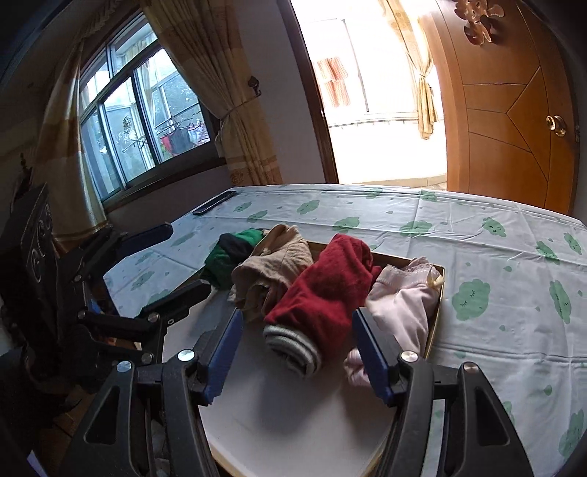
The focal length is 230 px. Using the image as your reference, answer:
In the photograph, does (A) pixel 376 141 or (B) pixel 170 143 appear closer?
(B) pixel 170 143

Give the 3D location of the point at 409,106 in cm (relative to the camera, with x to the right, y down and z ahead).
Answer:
(126.3, -162.9, 190.4)

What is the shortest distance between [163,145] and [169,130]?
4.94 inches

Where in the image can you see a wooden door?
[513,120]

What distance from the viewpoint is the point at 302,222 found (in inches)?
17.82

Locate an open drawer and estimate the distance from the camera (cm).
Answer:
[437, 312], 17.5 cm

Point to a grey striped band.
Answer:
(296, 346)

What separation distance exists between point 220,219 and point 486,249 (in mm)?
607

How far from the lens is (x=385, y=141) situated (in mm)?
2178

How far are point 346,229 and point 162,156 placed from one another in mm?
1552

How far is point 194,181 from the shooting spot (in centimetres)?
125.5

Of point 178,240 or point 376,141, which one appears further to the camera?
point 376,141

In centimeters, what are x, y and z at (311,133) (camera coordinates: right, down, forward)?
(8.0, -60.9, 103.9)

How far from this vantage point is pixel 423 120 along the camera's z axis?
1901 millimetres

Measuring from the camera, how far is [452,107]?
819 millimetres

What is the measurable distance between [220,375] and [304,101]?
1.182m

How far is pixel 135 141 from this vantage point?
4.165ft

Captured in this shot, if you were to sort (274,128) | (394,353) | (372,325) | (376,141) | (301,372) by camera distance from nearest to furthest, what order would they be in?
(394,353) < (372,325) < (301,372) < (274,128) < (376,141)

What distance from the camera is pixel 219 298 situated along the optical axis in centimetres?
30.5

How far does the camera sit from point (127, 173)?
1.439 meters

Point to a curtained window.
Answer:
(147, 120)
